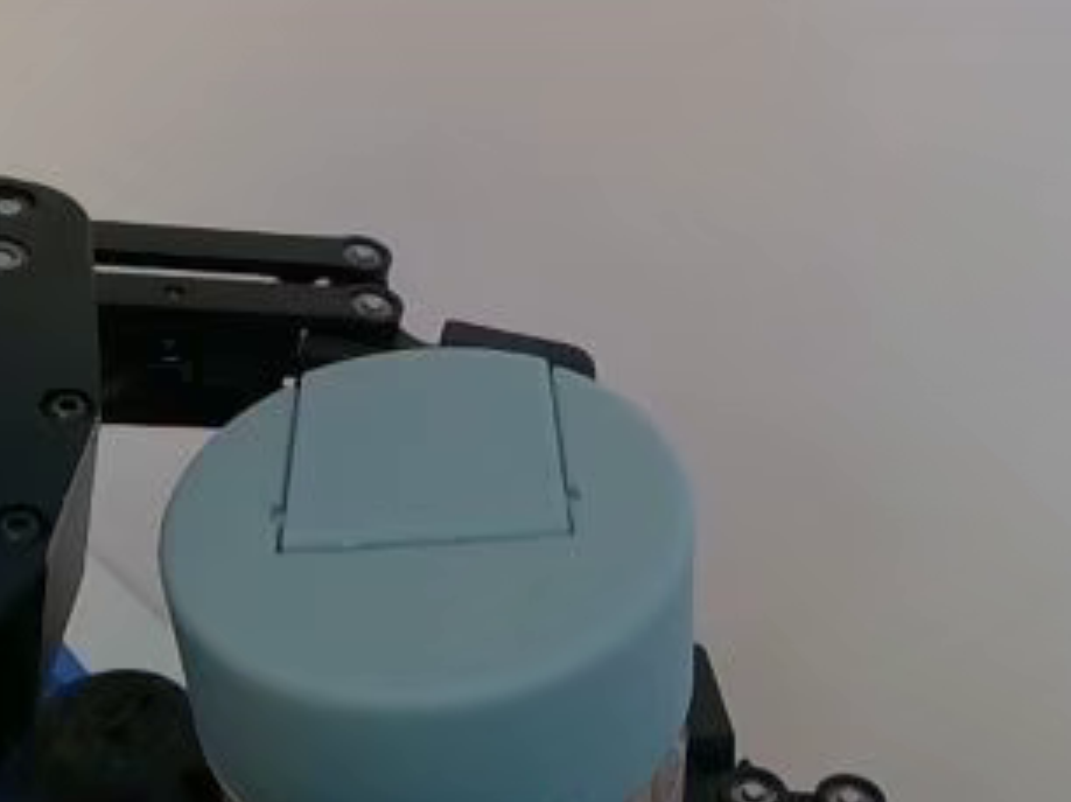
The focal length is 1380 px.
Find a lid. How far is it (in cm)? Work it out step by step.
Position in the image: (432, 548)
Opposite edges: (173, 611), (691, 611)
Apparent size = 691 - 173 = 518 px
Real size: about 4.1 cm
Distance from the camera = focal length * real size / apparent size = 1380 * 4.1 / 518 = 10.9 cm
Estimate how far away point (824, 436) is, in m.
0.427
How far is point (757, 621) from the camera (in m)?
0.442
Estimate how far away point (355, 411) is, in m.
0.127
